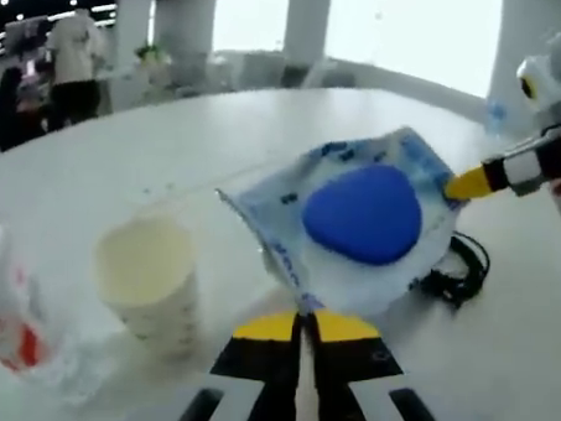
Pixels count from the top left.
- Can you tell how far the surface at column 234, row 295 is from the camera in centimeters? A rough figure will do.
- 21 cm
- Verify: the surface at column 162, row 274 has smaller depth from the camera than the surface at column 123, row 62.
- yes
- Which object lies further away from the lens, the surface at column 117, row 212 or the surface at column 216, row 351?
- the surface at column 117, row 212
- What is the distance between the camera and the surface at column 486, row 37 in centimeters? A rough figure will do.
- 127 cm
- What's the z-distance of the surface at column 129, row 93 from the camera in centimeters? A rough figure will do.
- 224 cm
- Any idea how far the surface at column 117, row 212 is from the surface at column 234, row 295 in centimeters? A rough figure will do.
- 19 cm
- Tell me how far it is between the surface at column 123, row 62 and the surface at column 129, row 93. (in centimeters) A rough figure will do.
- 267 cm
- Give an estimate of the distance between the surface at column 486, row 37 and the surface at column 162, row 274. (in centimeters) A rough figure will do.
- 249 cm
